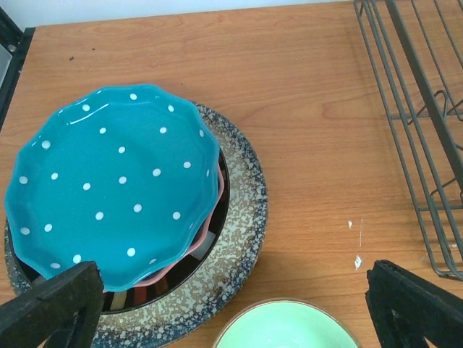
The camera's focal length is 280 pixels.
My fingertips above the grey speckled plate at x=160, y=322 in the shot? Yes.
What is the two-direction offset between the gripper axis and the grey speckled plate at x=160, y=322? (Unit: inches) Move the gripper 2.6 in to the left and 6.2 in down.
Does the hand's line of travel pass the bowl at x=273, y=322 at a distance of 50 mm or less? no
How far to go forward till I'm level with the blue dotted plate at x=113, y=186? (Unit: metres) Around 0.162 m to go.
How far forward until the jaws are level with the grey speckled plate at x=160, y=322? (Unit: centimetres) That'd be 10.2 cm.
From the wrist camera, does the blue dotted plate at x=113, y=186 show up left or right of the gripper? Left for the blue dotted plate at x=113, y=186.
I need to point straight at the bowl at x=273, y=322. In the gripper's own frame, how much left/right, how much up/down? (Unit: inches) To line the gripper up with the bowl at x=273, y=322 in its own frame, it should move 1.3 in to the right and 5.0 in down.
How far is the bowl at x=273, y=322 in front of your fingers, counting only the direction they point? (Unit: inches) 3.2 in more.
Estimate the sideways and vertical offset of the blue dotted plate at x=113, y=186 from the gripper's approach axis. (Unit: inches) Aligning the claw with the blue dotted plate at x=113, y=186 in the gripper's frame takes 4.4 in to the left and 1.9 in down.
